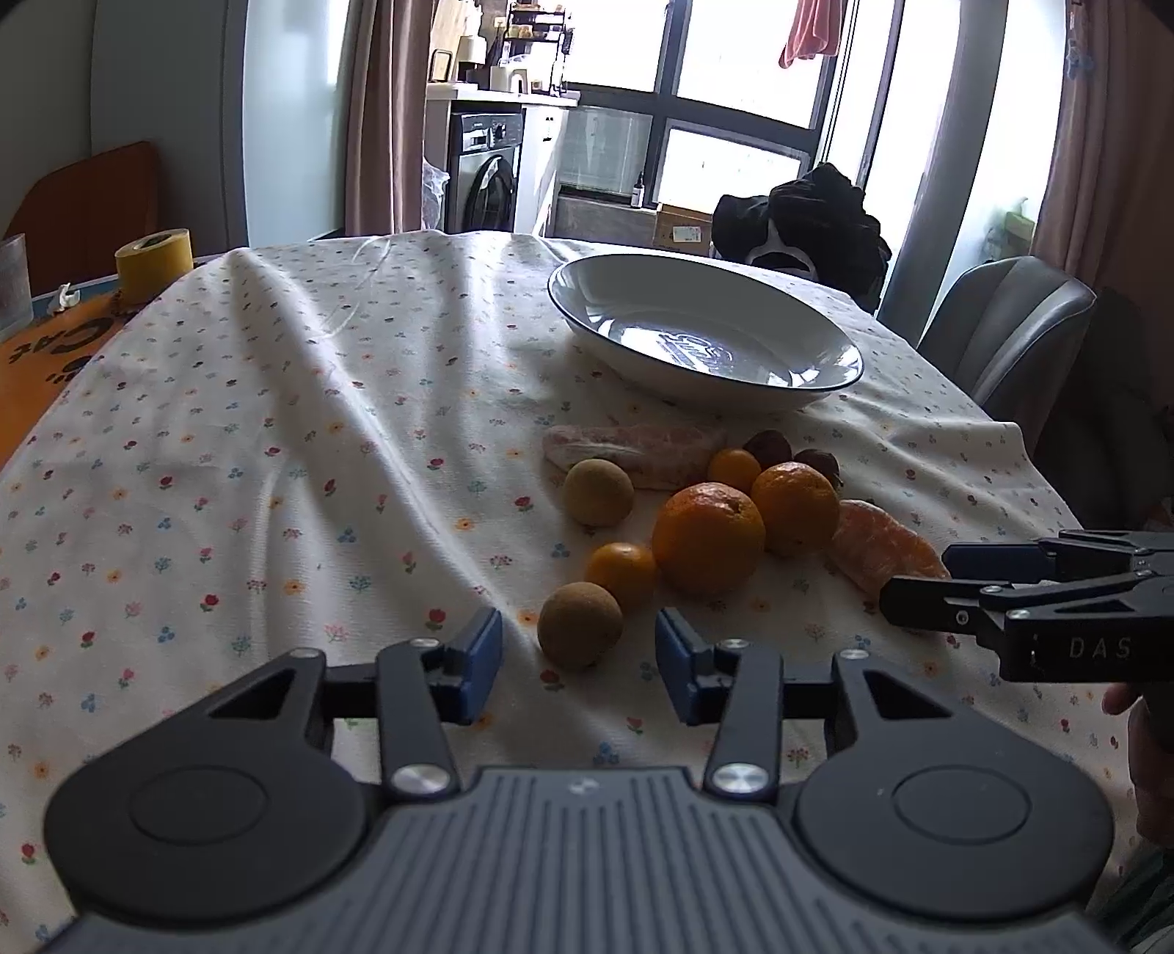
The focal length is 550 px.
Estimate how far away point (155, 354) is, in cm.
27.7
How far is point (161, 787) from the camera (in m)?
0.046
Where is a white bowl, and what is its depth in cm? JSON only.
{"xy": [698, 332], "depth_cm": 37.2}
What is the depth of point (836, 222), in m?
1.052
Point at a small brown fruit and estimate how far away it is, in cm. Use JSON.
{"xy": [580, 621], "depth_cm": 16.0}
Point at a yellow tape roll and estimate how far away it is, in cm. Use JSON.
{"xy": [148, 263], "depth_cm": 33.8}
